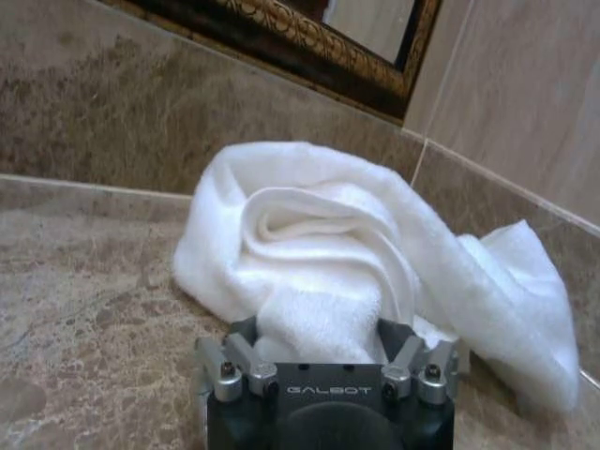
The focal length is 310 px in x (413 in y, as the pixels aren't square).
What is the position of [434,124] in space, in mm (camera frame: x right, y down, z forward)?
(221, -132, 513)

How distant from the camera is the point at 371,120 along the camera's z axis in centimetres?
43.3

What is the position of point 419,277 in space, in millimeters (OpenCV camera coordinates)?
(81, 25, 212)

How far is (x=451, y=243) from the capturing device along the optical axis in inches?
8.11

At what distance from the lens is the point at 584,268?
0.351 meters

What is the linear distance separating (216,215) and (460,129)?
1.398 ft

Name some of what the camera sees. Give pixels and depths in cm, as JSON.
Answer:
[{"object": "cloth", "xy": [375, 272], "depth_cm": 19.5}]

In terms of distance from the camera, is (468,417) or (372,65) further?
(372,65)

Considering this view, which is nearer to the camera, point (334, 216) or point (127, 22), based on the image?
point (334, 216)

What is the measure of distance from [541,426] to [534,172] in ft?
0.849

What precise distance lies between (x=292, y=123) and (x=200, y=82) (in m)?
0.113

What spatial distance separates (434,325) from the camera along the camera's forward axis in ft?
0.712

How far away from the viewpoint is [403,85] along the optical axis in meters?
0.429

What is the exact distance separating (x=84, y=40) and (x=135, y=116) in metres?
0.054

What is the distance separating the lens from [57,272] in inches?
7.63

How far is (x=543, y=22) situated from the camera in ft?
1.337

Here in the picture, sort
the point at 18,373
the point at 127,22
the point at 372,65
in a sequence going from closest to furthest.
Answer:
1. the point at 18,373
2. the point at 127,22
3. the point at 372,65

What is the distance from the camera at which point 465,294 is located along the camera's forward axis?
0.206 meters
